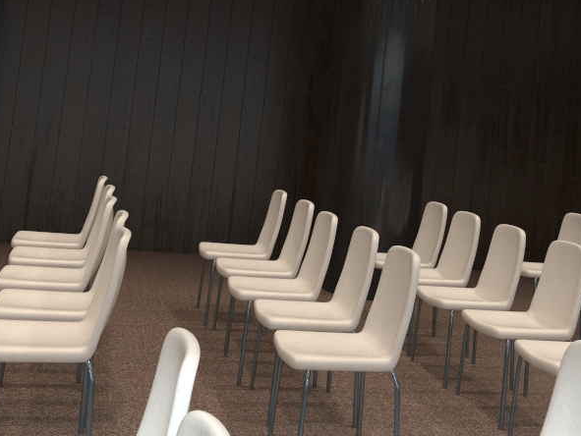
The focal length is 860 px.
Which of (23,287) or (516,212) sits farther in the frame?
(516,212)

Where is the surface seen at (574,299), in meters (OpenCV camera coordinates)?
(1.48, 0.42, 4.60)

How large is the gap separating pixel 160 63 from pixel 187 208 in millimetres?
1443

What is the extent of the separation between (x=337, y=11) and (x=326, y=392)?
491 centimetres

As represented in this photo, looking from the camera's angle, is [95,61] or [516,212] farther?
[516,212]

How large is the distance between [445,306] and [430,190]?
4.23 meters

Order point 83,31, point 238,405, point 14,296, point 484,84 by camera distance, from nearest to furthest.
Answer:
point 14,296 < point 238,405 < point 83,31 < point 484,84

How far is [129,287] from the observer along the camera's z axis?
22.6ft

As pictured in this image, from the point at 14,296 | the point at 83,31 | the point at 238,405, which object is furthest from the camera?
the point at 83,31

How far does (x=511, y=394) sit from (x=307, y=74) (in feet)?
14.7

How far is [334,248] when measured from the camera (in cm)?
739

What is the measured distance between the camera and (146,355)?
513 cm

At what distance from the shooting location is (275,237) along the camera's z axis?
599 cm

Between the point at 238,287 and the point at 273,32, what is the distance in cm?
425

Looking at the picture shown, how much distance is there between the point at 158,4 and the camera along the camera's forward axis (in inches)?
324

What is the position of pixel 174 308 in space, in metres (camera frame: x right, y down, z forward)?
(-0.81, 0.62, 6.32)

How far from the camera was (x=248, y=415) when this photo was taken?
4330 millimetres

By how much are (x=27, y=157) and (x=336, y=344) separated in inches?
201

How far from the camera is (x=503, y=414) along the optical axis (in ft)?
14.7

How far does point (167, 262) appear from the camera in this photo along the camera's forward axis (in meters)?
8.06

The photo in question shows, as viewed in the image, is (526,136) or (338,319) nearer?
(338,319)

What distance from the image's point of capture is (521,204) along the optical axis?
9437mm

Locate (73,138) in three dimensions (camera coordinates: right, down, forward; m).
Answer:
(-2.06, -0.75, 8.23)
